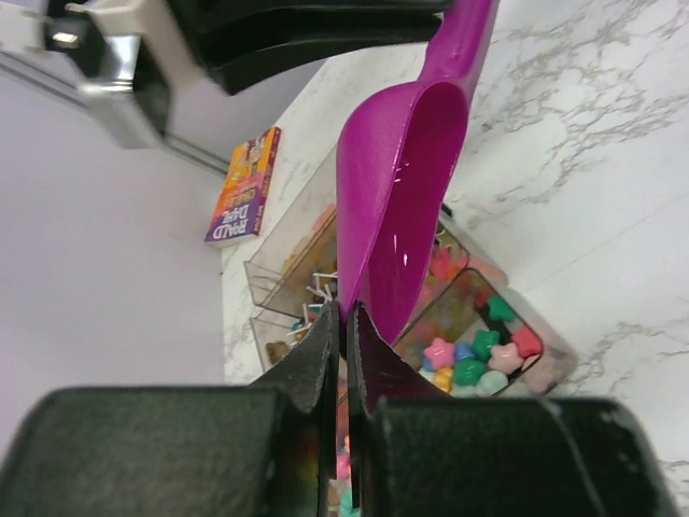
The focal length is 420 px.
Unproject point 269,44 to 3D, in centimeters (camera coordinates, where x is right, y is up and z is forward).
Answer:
(-4.1, 10.9, 21.3)

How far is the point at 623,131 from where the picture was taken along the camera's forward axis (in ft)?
0.99

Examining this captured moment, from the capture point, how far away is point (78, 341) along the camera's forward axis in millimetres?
493

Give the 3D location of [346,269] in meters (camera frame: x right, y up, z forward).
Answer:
(-0.001, -0.003, 0.139)

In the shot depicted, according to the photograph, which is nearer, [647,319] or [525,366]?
[647,319]

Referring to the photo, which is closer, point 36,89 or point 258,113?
point 36,89

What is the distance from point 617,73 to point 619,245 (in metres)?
0.14

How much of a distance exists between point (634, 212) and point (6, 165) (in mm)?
709

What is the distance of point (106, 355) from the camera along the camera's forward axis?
50.7cm

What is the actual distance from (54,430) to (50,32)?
21.7 centimetres

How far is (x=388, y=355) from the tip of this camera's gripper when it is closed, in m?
0.05

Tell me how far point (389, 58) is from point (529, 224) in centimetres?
33.0

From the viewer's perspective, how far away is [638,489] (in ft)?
0.10

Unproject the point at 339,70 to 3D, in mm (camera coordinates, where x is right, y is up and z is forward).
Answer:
(-17, 286, 634)

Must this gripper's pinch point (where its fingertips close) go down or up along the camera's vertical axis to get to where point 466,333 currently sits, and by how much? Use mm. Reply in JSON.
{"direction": "down", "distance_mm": 41}

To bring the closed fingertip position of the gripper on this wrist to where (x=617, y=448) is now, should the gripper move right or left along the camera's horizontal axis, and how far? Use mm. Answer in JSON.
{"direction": "right", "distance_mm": 22}

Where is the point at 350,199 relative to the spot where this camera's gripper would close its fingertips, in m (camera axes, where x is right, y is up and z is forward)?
(0.002, 0.040, 0.001)

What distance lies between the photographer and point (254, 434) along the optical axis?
0.03 metres

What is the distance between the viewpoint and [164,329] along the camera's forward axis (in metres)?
0.58

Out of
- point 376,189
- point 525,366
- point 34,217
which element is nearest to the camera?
point 376,189

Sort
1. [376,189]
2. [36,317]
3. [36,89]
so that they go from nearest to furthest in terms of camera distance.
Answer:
[376,189] < [36,317] < [36,89]

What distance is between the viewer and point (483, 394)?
297mm

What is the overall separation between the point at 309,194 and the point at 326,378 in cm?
41.9

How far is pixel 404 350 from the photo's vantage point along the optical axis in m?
0.33

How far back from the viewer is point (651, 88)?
0.30 m

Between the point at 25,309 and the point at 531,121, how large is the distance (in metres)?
0.56

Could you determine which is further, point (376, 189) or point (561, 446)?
point (376, 189)
